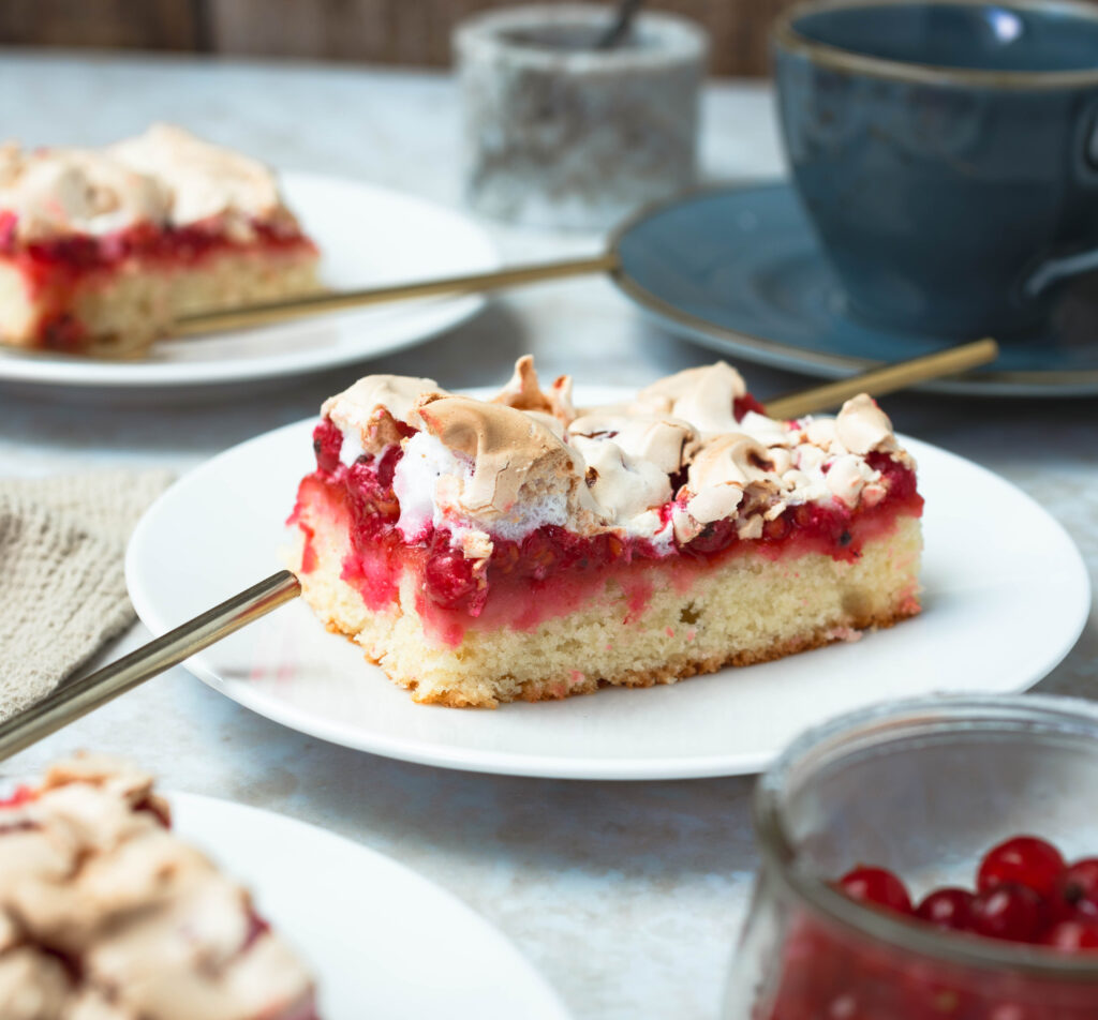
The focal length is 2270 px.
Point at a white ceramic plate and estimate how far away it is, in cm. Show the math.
Position in the image: (613, 732)
Edge pixels: (139, 613), (1076, 640)
Span in pixels = √((1076 − 139)² + (640 − 613)²) = 937 px
True span ≈ 15.9 cm
Distance from the camera = focal length × true span ÷ span in pixels = 2270 × 15.9 ÷ 937 = 38.5 cm
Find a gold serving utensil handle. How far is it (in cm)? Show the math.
Position in the image: (387, 295)
Edge pixels: (174, 328), (614, 259)
Span in pixels = √((614 − 174)² + (328 − 259)²) = 445 px
True span ≈ 10.6 cm
Distance from the camera = focal length × true span ÷ span in pixels = 2270 × 10.6 ÷ 445 = 54.1 cm
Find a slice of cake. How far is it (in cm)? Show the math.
Position in the image: (597, 534)
Edge pixels: (299, 538), (918, 528)
Span in pixels = √((918 − 299)² + (538 − 528)²) = 619 px
True span ≈ 10.7 cm
Distance from the camera = focal length × true span ÷ span in pixels = 2270 × 10.7 ÷ 619 = 39.2 cm
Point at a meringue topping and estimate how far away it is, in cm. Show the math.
Position in the image: (609, 458)
Edge pixels: (346, 445), (908, 462)
Span in pixels = √((908 − 346)² + (462 − 445)²) = 562 px
True span ≈ 9.7 cm
Distance from the camera = focal length × true span ÷ span in pixels = 2270 × 9.7 ÷ 562 = 39.2 cm
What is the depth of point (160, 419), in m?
0.514
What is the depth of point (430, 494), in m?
0.379
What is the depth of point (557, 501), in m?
0.379
